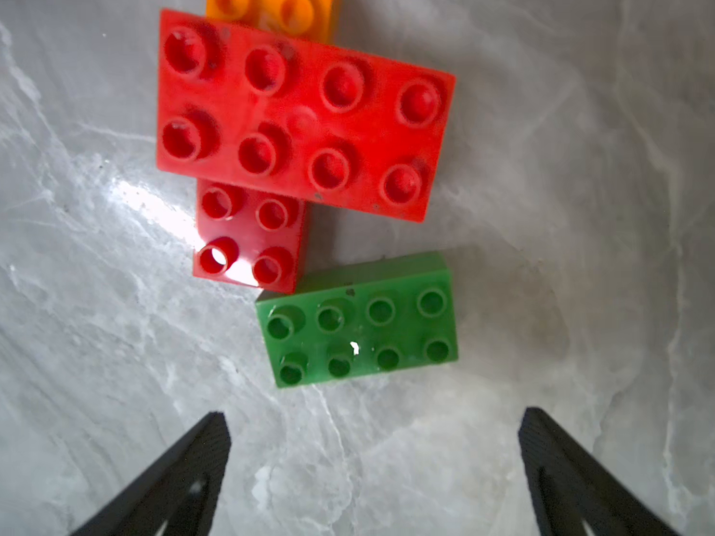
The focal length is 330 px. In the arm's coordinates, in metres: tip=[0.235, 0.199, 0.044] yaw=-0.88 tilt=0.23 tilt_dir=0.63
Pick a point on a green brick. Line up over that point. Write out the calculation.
Green brick: pixel (365, 318)
Spot straight below the gripper: (368, 356)
Error right in the picture ≈ -0.002 m
Error up in the picture ≈ 0.025 m
Picture right, in the arm's axes = (cos(yaw), sin(yaw)) = (cos(-0.88), sin(-0.88)) = (0.637, -0.771)
Picture up, in the arm's axes = (-sin(yaw), cos(yaw)) = (0.771, 0.637)
Move = error right * picture right + error up * picture up = -0.002 * (0.637, -0.771) + 0.025 * (0.771, 0.637) = (0.018, 0.017) m
New position = tip + move = (0.235, 0.199) + (0.018, 0.017) = (0.253, 0.216) m
Length of the move = sqrt(0.018^2 + 0.017^2) = 0.025 m
Lined up to begin with (within 0.02 m)? 0.025 >= 0.02, so no
